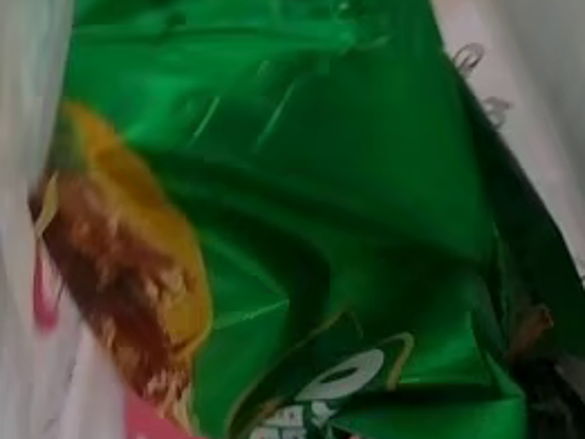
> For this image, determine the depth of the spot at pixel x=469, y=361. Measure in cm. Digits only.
7.8
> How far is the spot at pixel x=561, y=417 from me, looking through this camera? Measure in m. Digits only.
0.072
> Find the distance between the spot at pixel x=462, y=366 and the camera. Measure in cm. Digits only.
7.7
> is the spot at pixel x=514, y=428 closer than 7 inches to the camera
yep
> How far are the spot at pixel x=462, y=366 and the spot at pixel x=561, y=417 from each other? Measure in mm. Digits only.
10
